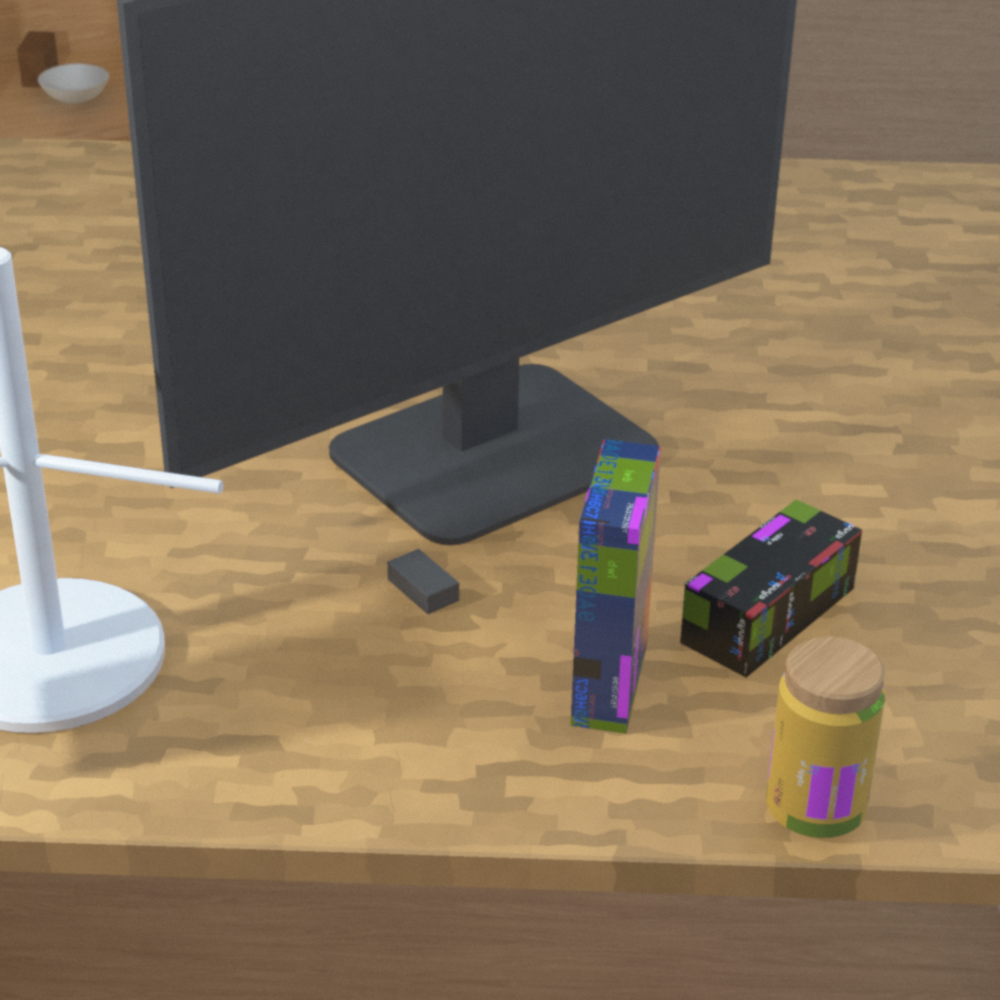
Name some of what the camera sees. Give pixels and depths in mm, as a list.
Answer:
- jar (825, 737): 1165 mm

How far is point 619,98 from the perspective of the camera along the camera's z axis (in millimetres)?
1457

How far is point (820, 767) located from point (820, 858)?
64mm

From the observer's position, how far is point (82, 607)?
1373mm

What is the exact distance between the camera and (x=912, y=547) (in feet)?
4.813

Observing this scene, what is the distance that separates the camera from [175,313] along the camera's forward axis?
51.33 inches

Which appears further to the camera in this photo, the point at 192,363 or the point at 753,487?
the point at 753,487

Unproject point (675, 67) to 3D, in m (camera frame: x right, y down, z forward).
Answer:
(0.130, -0.320, 1.477)

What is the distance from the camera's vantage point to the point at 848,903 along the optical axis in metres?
2.138

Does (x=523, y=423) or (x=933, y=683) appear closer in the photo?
(x=933, y=683)

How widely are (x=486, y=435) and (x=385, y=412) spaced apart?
0.331 ft

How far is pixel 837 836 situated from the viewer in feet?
3.973

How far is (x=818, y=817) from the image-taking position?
1201 millimetres

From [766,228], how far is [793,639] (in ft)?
1.327

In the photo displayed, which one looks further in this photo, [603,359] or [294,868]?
[603,359]

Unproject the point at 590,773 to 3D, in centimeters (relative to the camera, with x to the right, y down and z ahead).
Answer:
(5.7, 17.3, 126.3)

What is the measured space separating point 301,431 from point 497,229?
20.4 cm

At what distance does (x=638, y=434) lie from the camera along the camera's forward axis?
156.9 cm
